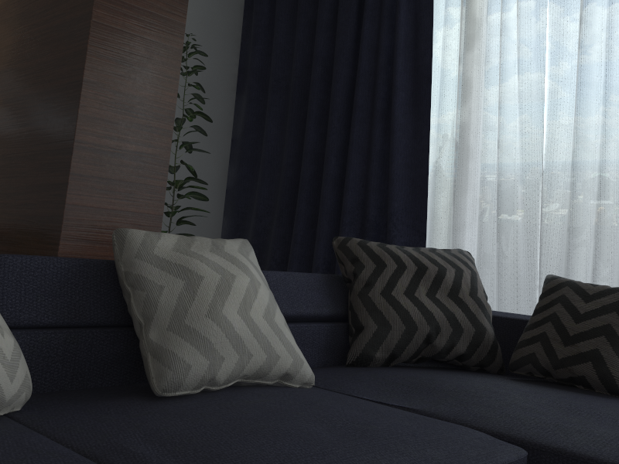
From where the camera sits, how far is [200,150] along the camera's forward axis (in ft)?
12.2

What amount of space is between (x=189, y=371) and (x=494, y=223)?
2116 mm

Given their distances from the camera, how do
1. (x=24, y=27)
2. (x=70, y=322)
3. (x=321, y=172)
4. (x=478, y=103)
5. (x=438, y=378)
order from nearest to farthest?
(x=70, y=322)
(x=438, y=378)
(x=24, y=27)
(x=478, y=103)
(x=321, y=172)

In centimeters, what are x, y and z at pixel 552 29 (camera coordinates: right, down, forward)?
(116, -96, 315)

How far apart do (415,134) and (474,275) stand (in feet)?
4.10

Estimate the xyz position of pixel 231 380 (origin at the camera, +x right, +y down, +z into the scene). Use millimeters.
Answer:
(-186, 354, 1702)

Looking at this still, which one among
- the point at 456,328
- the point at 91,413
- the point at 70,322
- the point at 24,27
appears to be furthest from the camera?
the point at 24,27

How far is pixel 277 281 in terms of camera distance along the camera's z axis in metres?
2.29

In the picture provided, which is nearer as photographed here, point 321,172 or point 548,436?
point 548,436

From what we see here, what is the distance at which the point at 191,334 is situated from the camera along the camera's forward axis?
165 cm

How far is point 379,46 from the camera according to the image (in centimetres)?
377

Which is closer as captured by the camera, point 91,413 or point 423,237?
point 91,413

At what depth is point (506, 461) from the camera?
142 centimetres

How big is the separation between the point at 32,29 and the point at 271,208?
177cm

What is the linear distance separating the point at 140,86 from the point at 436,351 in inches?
64.9

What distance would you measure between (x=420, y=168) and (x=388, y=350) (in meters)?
1.47

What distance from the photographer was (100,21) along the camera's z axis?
277 centimetres

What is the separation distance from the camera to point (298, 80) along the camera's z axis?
4196 millimetres

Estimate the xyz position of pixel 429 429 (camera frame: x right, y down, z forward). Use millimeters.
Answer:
(263, 427, 1547)

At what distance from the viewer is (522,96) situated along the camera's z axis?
322 cm

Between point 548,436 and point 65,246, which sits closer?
point 548,436

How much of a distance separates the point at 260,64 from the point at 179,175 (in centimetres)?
91

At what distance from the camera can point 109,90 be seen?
281 cm
